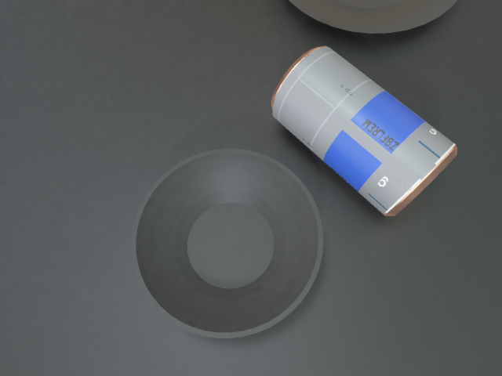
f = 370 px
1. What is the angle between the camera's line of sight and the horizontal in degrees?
70°.
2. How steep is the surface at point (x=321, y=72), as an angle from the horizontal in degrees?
5°.
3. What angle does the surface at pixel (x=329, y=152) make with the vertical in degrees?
13°.
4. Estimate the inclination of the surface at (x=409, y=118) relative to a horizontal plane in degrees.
24°.
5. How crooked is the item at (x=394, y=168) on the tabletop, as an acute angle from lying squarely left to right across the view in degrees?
47°.
